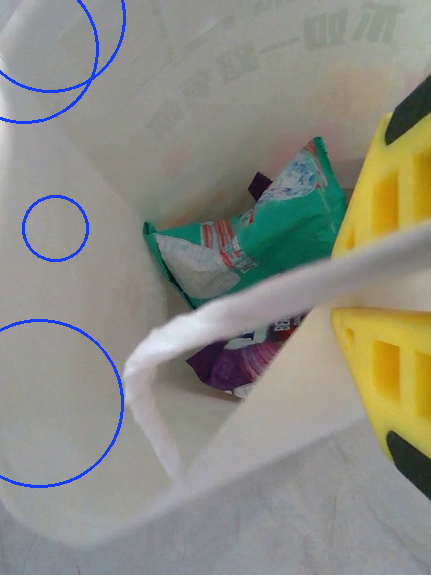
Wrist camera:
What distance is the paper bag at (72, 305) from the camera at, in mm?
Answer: That's 178mm.
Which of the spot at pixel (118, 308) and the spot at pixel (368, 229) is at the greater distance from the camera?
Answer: The more distant is the spot at pixel (118, 308).
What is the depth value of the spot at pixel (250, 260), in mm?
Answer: Around 234mm.
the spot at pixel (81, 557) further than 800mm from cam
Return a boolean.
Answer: false
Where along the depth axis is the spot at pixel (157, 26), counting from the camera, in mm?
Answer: Roughly 154mm from the viewpoint.
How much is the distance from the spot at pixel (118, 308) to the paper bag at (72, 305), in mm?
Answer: Close to 42mm.
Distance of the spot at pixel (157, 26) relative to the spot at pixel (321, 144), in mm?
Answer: Close to 111mm.
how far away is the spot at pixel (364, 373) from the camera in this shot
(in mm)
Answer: Close to 72mm.
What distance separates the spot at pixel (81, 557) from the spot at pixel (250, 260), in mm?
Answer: Somewhere around 325mm.
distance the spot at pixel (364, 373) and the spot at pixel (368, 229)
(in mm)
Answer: Somewhere around 29mm.
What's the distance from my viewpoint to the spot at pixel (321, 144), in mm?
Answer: It's roughly 212mm from the lens.
